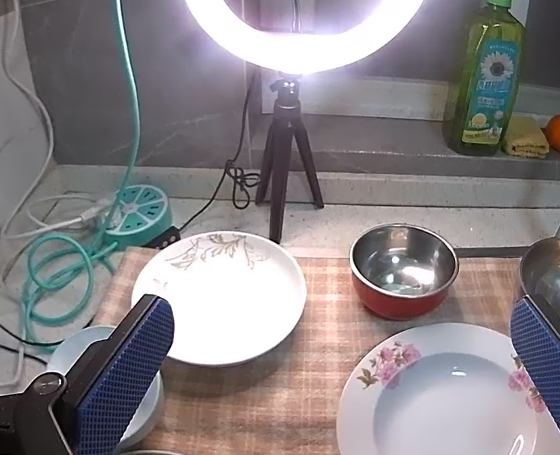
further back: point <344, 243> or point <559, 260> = point <344, 243>
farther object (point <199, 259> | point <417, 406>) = point <199, 259>
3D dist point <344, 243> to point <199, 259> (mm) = 196
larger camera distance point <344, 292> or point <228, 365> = point <344, 292>
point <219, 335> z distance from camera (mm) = 395
